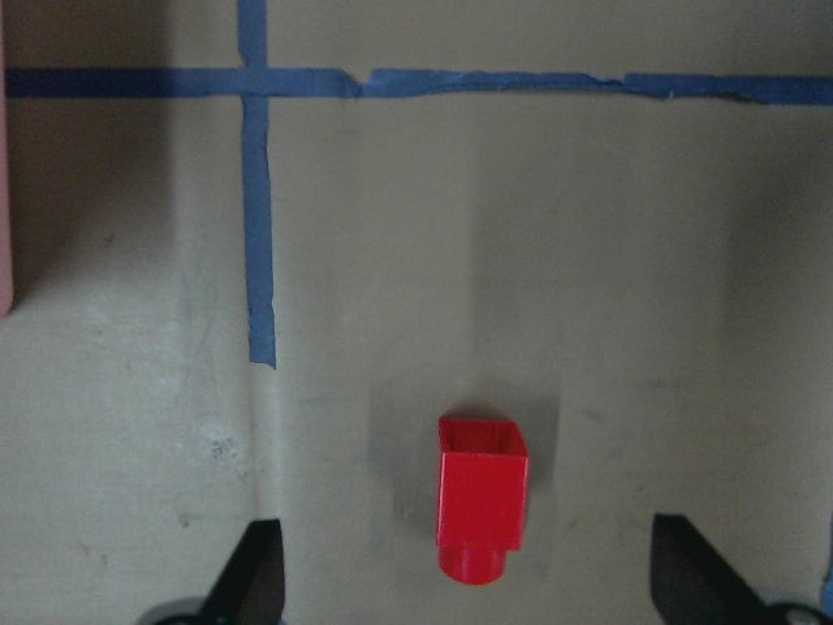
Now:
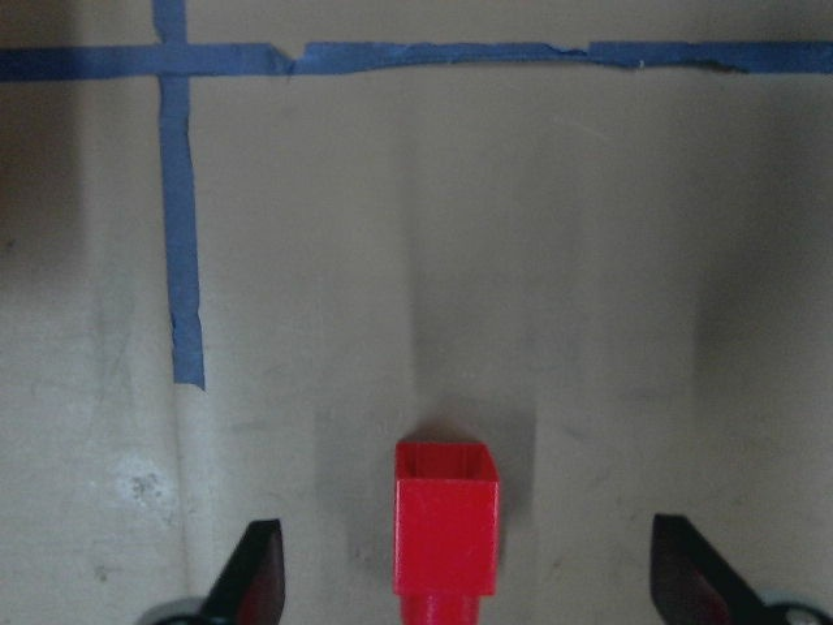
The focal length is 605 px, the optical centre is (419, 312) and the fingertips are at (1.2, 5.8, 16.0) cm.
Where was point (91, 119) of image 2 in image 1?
[182, 132]
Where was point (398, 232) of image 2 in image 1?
[447, 238]
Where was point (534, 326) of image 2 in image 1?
[562, 322]
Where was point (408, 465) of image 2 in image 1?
[448, 438]
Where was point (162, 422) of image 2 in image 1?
[238, 395]
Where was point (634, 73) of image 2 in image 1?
[664, 102]
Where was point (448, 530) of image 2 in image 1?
[484, 497]
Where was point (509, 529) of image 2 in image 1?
[532, 494]
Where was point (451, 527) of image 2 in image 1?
[486, 494]
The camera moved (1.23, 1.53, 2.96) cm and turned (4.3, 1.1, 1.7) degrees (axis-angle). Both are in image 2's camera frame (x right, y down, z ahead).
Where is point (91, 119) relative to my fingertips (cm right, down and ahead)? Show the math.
In image 1: (182, 132)
Lens distortion: small
With the camera's turn undone = (182, 132) rotated by (-4.3, -1.1, -1.7) degrees = (169, 186)
Parallax in x = 169 - 91 = 78 px
Pixels from centre = 169 - 419 = -250 px
Depth = (focal length * move right - pixels from centre * move ahead) / parallax = (605 * 1.23 - (-250) * 2.96) / 78 = (744.15 - (-740)) / 78 = 1484.15 / 78 = 19.0 cm
Right of the camera = (x - centre x) * depth / focal length = (91 - 419) * 19.0 / 605 = -10.3 cm
Down from the camera = (y - centre y) * depth / focal length = (119 - 312) * 19.0 / 605 = -6.1 cm
Offset = (right, down, depth) - fingertips = (-10.3, -6.1, 19.0) - (1.2, 5.8, 16.0) = (-11.5, -11.9, 3.0) cm
If I closed now, would that point be between the fingertips? no
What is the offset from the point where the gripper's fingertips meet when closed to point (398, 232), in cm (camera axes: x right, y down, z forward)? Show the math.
In image 1: (447, 238)
Lens distortion: small
With the camera's turn undone = (447, 238) rotated by (-4.3, -1.1, -1.7) degrees = (434, 283)
Parallax in y = 283 - 232 = 51 px
Pixels from centre = 283 - 312 = -29 px
Depth = (focal length * move down - pixels from centre * move ahead) / parallax = (605 * 1.53 - (-29) * 2.96) / 51 = (925.65 - (-85.84)) / 51 = 1011.49 / 51 = 19.8 cm
Right of the camera = (x - centre x) * depth / focal length = (398 - 419) * 19.8 / 605 = -0.7 cm
Down from the camera = (y - centre y) * depth / focal length = (232 - 312) * 19.8 / 605 = -2.6 cm
Offset = (right, down, depth) - fingertips = (-0.7, -2.6, 19.8) - (1.2, 5.8, 16.0) = (-1.9, -8.4, 3.8) cm
If I closed now, would that point be between the fingertips? no
